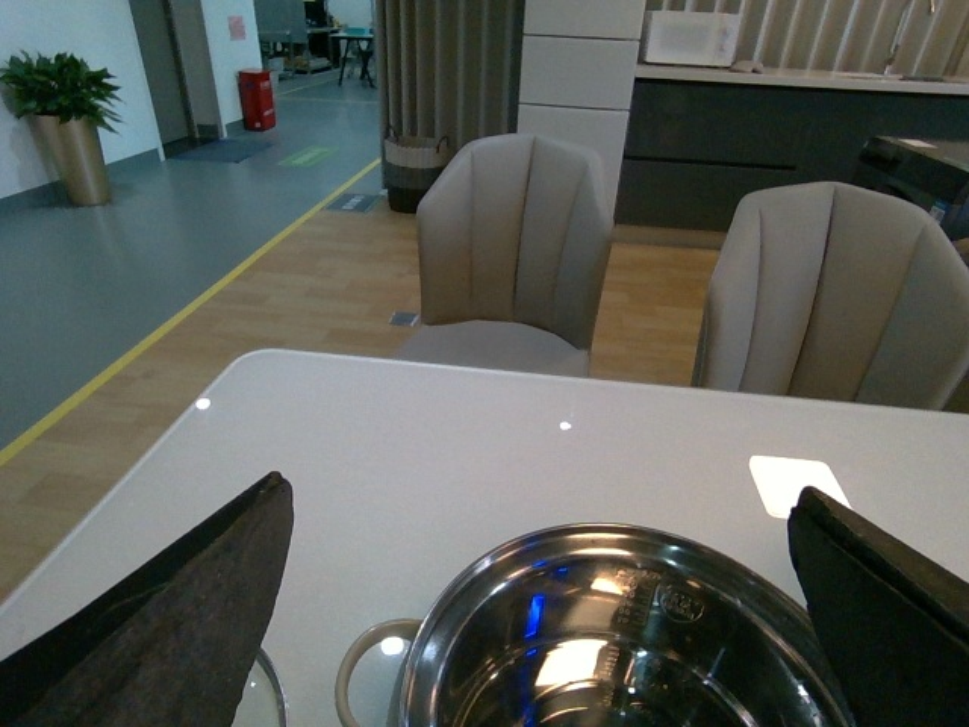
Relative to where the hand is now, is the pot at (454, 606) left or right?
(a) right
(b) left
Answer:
b
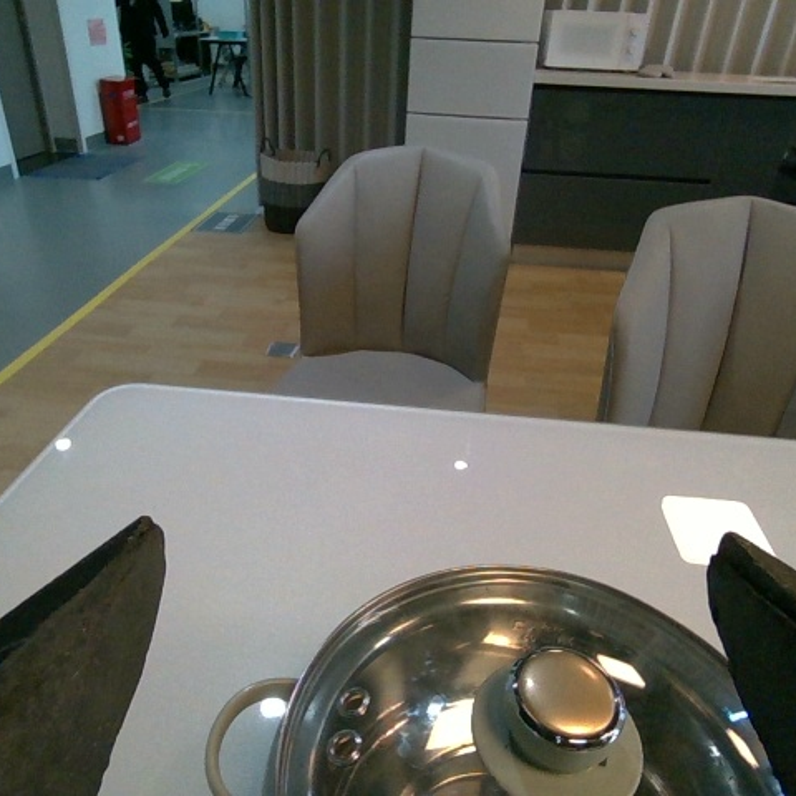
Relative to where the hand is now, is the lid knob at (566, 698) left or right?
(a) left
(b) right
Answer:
b
